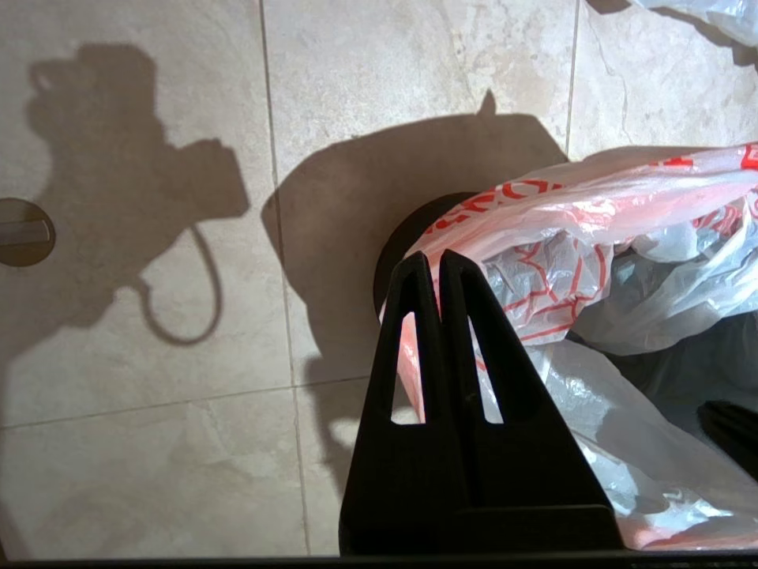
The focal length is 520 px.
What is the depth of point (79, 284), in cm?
46.2
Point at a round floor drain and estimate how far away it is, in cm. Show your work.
Pixel: (14, 230)
Opposite edges: (14, 197), (14, 266)
Span in the image = 266 - 197 = 69 px
Physical span ≈ 5.9 cm
Distance = focal length · physical span / span in the image = 520 · 5.9 / 69 = 44.5 cm
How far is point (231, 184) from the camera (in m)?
0.469
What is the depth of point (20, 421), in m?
0.486
